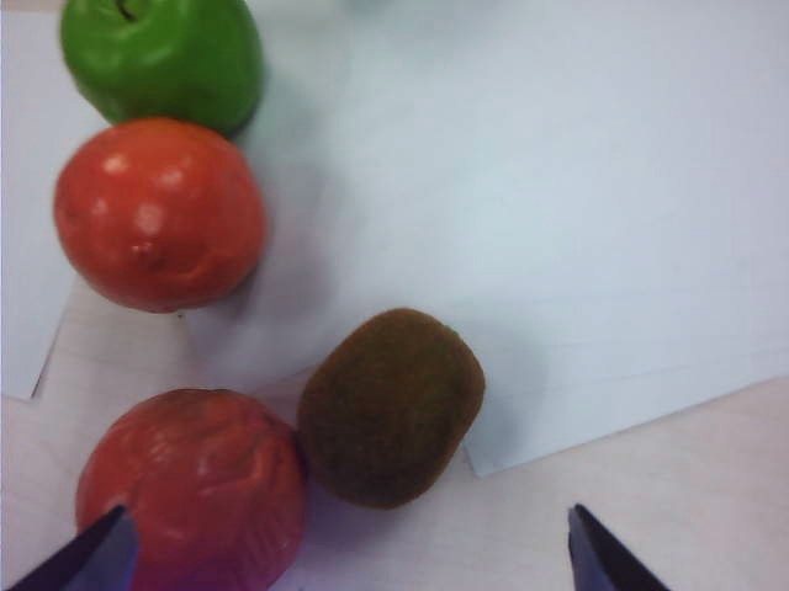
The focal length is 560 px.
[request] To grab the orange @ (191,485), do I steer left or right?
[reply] left
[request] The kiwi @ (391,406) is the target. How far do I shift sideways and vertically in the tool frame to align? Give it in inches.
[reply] 0.2 inches to the right, 1.8 inches down
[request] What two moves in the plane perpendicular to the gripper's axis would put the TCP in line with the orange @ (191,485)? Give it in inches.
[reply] 2.2 inches to the left, 2.2 inches down
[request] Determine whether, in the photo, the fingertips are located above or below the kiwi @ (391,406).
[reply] below
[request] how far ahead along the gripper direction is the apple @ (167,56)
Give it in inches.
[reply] about 6.6 inches
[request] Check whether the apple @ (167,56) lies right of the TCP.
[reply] no
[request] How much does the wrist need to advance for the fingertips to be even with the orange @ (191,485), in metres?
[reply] about 0.051 metres
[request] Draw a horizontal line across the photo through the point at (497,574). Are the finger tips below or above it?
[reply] above
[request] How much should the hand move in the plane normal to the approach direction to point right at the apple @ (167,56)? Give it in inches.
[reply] 3.3 inches to the left, 1.8 inches up
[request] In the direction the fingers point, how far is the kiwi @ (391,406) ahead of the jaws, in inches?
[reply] about 2.9 inches
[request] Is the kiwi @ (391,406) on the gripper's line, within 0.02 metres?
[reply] no
